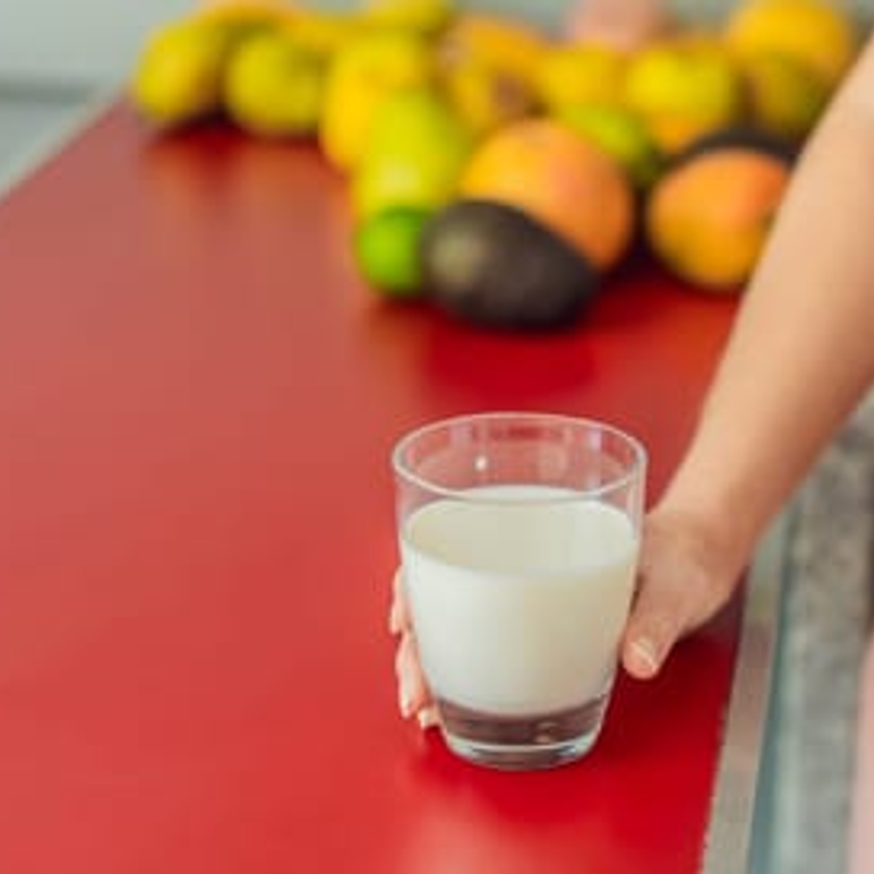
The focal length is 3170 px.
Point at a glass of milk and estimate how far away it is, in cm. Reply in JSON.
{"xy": [518, 576], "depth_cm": 108.6}
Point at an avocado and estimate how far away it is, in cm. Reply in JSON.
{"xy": [502, 268], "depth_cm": 141.7}
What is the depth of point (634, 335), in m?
1.456
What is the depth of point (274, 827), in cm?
108.3
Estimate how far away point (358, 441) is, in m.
1.329
